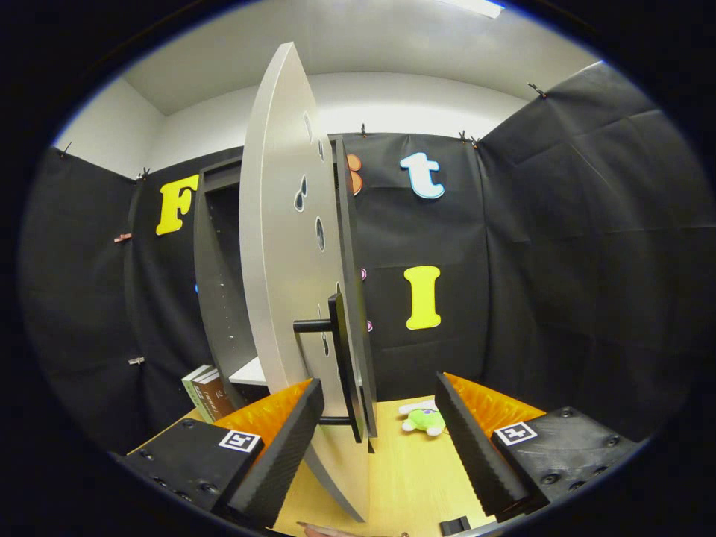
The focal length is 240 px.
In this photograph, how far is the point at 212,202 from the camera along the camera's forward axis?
1.852ft

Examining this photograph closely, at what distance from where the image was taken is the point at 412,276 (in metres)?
1.01

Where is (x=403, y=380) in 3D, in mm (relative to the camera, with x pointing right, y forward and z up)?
(206, 1010, -592)

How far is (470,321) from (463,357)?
210mm

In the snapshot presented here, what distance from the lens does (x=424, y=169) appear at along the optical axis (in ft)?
3.33

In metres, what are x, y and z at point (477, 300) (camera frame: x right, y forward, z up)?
(0.555, 1.032, -0.166)

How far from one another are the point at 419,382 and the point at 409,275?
1.926 ft

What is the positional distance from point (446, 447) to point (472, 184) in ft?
4.05

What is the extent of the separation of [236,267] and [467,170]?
1112mm

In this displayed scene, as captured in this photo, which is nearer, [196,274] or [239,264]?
[196,274]

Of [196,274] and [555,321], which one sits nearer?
[196,274]

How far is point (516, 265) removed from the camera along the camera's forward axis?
89.1 cm

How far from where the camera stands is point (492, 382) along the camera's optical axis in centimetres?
97.8

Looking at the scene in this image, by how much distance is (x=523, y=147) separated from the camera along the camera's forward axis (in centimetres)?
68.6

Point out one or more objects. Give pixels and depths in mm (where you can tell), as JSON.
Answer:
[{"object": "door", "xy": [280, 246]}, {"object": "small green plush toy", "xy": [424, 419], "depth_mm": 553}, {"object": "pale shelf", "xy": [250, 373], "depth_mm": 539}, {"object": "bar handle", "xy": [339, 350]}, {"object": "cabinet", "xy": [218, 283], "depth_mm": 570}, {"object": "desk", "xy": [406, 477]}]

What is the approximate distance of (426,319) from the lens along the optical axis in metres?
1.02

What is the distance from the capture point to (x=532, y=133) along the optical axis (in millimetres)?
599

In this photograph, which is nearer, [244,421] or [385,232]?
[244,421]
